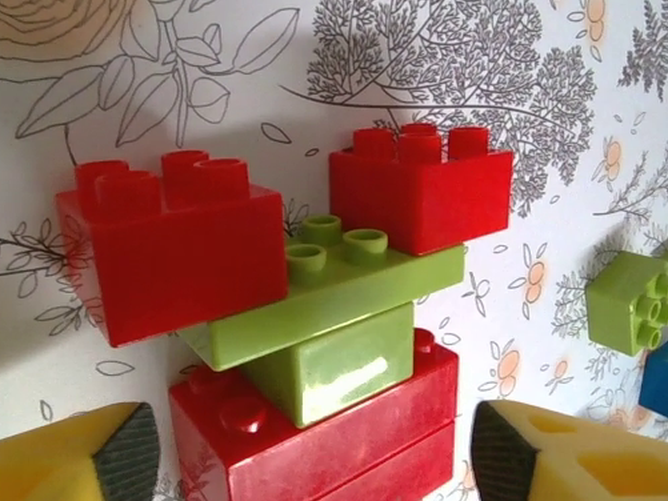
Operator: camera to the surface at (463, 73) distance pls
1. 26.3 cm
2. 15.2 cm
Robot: 2.
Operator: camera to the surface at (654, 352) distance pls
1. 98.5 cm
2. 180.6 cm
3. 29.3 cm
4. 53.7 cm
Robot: 3.
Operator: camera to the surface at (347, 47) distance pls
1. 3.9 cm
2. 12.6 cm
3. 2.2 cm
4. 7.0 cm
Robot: 2.
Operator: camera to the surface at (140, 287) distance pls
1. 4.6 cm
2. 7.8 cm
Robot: 2.
